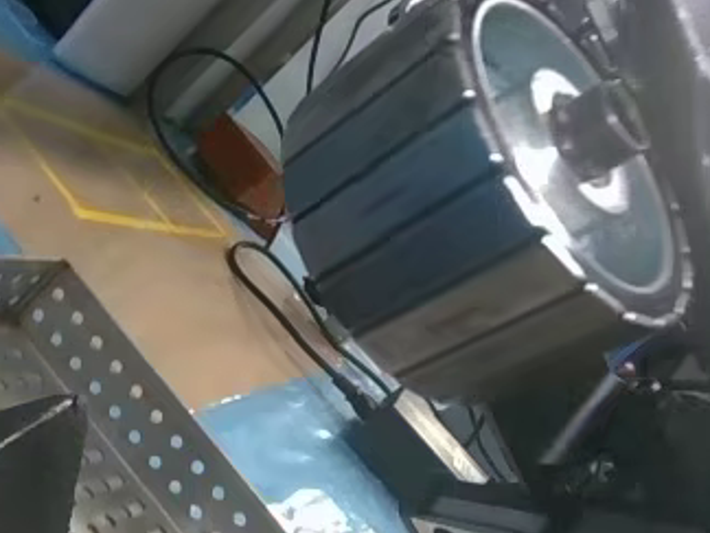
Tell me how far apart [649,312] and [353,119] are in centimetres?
3.8

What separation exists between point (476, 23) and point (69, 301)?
33.1 cm

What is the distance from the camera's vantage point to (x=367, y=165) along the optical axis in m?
0.09

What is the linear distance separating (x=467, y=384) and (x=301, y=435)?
502 millimetres

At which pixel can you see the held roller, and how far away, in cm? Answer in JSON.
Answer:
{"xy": [507, 189], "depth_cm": 8.4}

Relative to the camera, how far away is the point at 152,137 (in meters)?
0.92

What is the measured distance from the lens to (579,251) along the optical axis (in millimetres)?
88

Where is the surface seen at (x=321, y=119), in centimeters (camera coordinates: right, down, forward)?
(-0.4, -1.7, 10.1)

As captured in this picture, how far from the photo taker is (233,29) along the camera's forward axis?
0.96 meters

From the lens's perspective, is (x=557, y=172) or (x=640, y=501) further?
(x=640, y=501)

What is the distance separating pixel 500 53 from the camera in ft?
0.31

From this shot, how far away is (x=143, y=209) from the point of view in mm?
705

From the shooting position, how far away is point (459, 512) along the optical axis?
0.15 meters

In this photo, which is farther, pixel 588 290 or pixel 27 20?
pixel 27 20

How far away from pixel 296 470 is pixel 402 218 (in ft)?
1.54

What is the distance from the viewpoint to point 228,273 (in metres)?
0.77

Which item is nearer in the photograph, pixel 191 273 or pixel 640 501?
pixel 640 501

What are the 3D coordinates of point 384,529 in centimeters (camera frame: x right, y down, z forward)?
(2.1, 18.4, 59.2)
